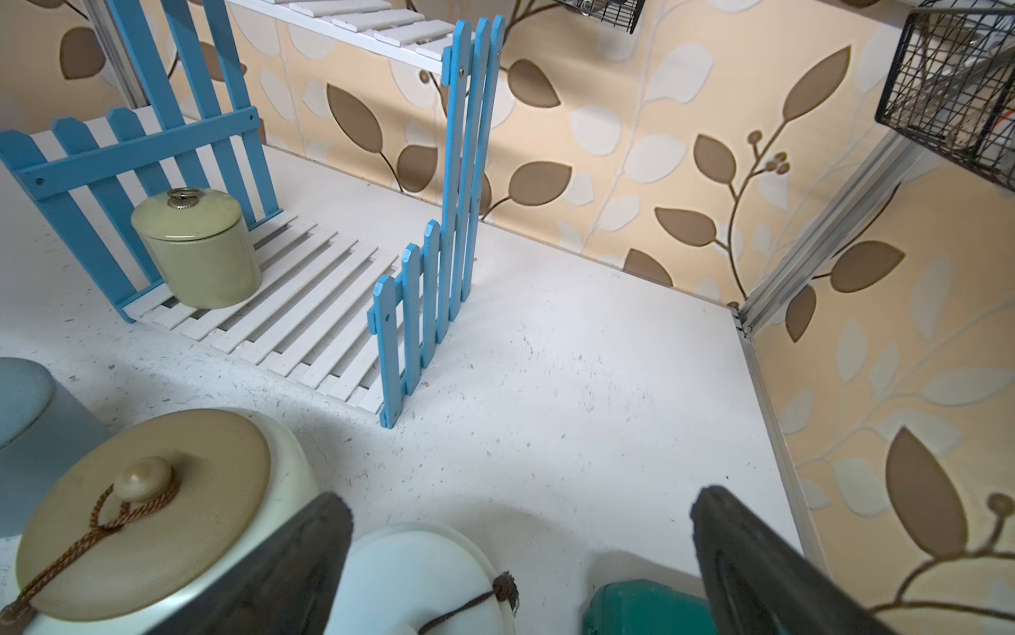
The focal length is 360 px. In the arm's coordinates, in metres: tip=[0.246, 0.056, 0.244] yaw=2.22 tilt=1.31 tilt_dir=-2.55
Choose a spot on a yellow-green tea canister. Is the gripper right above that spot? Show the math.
Yellow-green tea canister: pixel (197, 247)
Going straight down, the gripper lands at: (468, 615)
Error right in the picture ≈ -0.272 m
Error up in the picture ≈ 0.238 m
Picture right, in the arm's axes = (cos(yaw), sin(yaw)) = (cos(2.22), sin(2.22)) = (-0.605, 0.797)
Picture up, in the arm's axes = (-sin(yaw), cos(yaw)) = (-0.797, -0.605)
Move = error right · picture right + error up · picture up = -0.272 · (-0.605, 0.797) + 0.238 · (-0.797, -0.605) = (-0.025, -0.361) m
Target = tip + move = (0.246, 0.056) + (-0.025, -0.361) = (0.221, -0.305) m
Distance to move = √((-0.025)² + (-0.361)²) = 0.362 m
Lined up (within 0.02 m)? 0.362 ≥ 0.02, so no
